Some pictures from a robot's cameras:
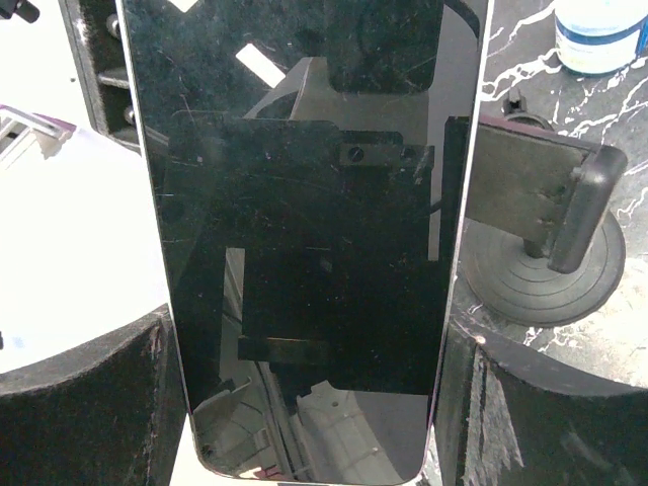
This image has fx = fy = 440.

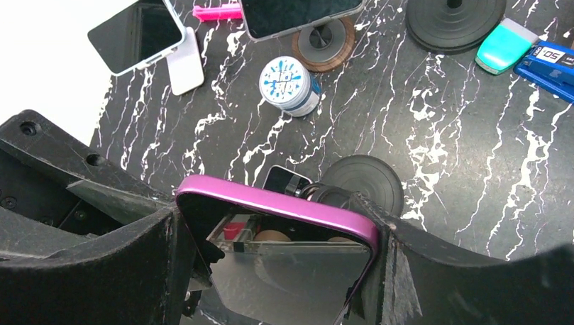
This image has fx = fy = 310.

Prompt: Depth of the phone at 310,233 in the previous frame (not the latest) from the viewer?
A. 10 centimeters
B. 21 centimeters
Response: A.

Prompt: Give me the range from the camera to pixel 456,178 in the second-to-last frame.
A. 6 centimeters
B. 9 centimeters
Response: B.

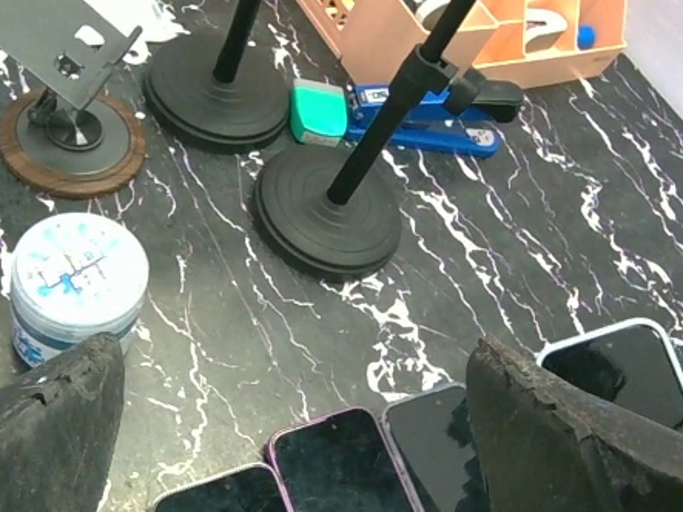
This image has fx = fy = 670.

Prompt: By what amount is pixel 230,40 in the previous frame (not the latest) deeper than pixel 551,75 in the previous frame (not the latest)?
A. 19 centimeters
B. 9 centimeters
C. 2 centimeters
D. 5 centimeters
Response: A.

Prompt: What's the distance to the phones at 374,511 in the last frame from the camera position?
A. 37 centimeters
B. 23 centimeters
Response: A.

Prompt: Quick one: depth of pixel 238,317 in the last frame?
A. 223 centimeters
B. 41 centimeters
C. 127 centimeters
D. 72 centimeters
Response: B.

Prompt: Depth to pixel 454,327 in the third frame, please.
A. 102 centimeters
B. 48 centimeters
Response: B.

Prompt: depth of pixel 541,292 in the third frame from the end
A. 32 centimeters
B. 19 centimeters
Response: A.

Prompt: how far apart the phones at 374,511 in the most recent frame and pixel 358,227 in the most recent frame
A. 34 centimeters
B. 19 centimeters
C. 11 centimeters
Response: B.

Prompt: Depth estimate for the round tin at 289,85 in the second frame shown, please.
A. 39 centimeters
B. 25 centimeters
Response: A.

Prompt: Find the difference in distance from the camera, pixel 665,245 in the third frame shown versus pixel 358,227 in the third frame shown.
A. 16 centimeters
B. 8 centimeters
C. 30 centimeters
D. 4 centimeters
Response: A.

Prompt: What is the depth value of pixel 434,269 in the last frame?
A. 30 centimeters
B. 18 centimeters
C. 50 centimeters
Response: C.

